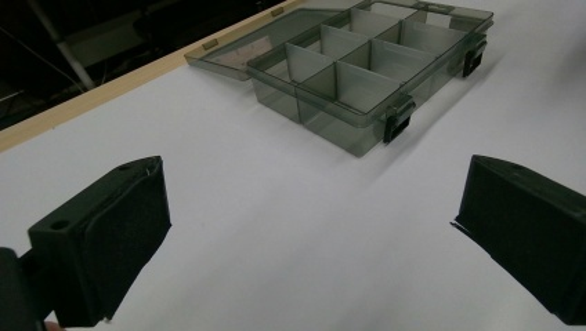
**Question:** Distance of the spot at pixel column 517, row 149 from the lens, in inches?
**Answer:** It's roughly 8.4 inches from the lens.

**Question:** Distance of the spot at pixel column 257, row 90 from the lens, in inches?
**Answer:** It's roughly 11.1 inches from the lens.

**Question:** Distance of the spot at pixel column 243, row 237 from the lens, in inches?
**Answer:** It's roughly 7.6 inches from the lens.

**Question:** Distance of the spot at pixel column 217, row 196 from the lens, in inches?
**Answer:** It's roughly 8.6 inches from the lens.

